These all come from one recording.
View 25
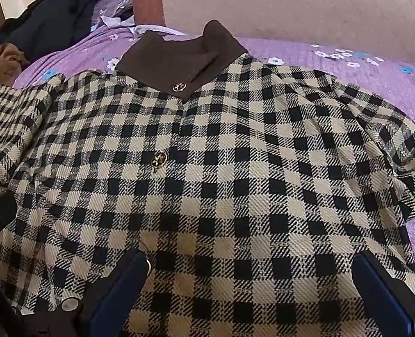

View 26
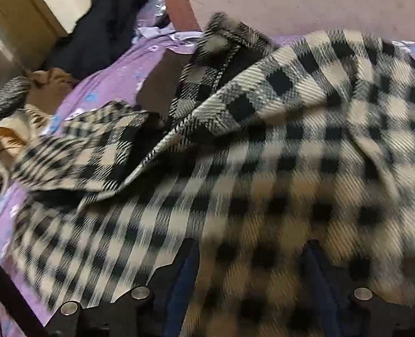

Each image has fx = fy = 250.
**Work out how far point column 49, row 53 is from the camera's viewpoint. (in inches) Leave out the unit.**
24

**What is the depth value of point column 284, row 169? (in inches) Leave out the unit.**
6

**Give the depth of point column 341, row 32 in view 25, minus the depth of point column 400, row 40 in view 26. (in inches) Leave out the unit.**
5

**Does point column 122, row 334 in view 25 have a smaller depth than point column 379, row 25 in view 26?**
Yes

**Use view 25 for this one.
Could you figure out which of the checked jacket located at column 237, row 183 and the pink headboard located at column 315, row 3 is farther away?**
pink headboard

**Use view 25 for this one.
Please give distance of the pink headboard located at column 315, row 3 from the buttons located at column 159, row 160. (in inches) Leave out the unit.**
15

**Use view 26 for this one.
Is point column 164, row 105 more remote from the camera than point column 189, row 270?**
Yes

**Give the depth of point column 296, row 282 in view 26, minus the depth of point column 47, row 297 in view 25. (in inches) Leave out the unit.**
-1

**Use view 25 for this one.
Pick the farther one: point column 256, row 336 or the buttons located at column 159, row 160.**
buttons located at column 159, row 160

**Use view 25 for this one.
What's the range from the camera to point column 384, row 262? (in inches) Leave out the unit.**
5

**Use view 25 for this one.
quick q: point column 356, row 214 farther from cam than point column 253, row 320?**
Yes

